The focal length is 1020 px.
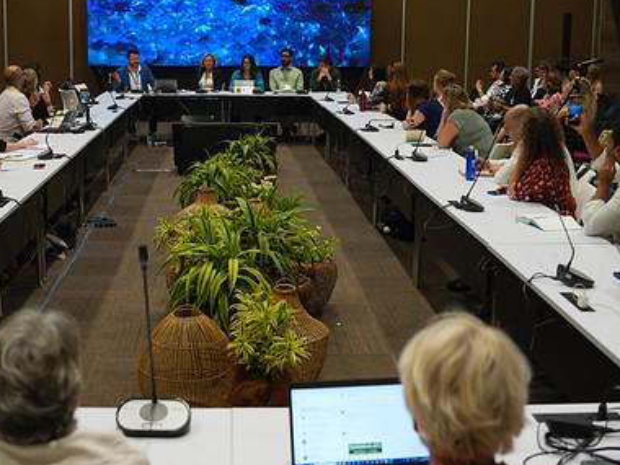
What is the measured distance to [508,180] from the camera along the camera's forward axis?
537cm

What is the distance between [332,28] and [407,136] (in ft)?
19.2

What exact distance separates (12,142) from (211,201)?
2262 millimetres

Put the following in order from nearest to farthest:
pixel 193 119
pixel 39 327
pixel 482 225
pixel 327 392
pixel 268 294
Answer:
pixel 39 327
pixel 327 392
pixel 268 294
pixel 482 225
pixel 193 119

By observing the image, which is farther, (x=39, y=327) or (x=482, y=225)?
(x=482, y=225)

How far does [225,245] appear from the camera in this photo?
13.2 ft

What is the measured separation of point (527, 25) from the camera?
44.9 ft

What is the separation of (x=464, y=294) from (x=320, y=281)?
112 centimetres

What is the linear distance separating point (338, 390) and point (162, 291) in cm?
348

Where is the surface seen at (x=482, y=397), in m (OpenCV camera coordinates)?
(0.23, 0.22, 1.42)

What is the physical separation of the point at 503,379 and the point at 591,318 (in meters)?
1.91

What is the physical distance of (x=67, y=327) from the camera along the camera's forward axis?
1691 millimetres

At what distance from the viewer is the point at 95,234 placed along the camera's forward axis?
7167mm

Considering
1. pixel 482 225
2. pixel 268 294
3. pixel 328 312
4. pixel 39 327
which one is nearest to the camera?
pixel 39 327

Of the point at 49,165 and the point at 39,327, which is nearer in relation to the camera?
the point at 39,327

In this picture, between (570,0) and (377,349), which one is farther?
(570,0)

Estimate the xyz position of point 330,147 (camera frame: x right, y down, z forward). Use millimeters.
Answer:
(215, -912, 10984)

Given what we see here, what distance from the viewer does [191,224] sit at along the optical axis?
14.1 ft

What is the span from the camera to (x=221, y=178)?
544cm

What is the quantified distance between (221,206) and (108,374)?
1.04 m

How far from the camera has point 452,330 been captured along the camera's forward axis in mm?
1463

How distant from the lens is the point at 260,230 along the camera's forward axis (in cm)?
428

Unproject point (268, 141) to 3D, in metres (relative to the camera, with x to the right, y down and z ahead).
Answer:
(-0.29, -0.64, 7.11)
